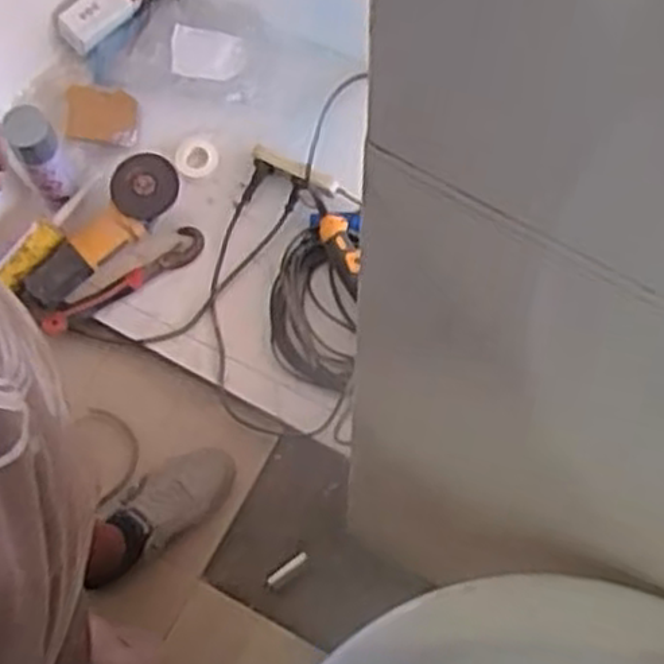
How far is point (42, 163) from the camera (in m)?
1.303
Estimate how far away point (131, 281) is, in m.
1.405
